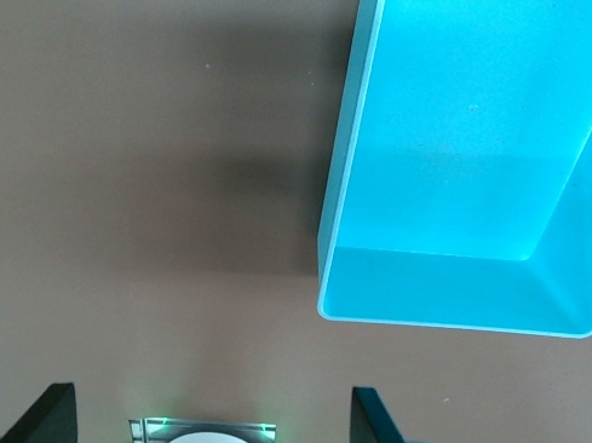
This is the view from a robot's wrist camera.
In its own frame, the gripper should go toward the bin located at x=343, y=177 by 7.9 centimetres to the right and 7.6 centimetres up.
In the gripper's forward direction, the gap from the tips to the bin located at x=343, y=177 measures 17.7 centimetres.
